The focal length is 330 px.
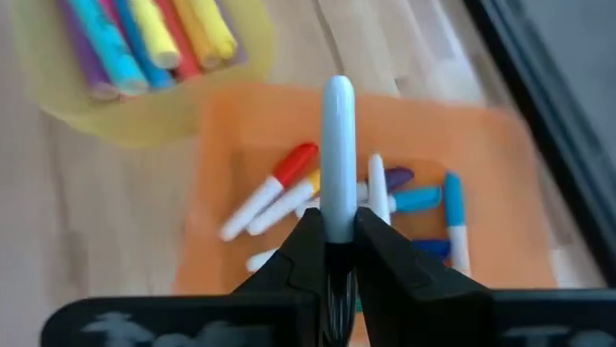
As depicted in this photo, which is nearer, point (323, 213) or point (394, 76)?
point (323, 213)

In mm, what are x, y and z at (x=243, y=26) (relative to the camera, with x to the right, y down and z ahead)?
(-53, -120, 270)

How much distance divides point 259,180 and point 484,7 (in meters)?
0.271

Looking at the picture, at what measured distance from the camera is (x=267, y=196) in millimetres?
219

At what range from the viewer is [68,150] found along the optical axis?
8.77 inches

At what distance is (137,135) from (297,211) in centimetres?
11.8

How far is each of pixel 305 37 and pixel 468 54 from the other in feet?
0.492

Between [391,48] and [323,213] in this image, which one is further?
[391,48]

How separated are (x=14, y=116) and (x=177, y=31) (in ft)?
0.403

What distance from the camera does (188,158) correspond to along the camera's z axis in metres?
0.233

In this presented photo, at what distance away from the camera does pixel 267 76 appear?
261 mm

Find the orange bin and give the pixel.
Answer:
[497,151]

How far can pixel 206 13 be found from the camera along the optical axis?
0.769 ft

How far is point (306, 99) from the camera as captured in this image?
0.635 ft

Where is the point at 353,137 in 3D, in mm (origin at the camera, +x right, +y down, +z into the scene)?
(15, -12, 106)

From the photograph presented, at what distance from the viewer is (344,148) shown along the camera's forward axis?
0.102 metres

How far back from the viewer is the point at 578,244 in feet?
0.839

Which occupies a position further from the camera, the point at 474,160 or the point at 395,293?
the point at 474,160
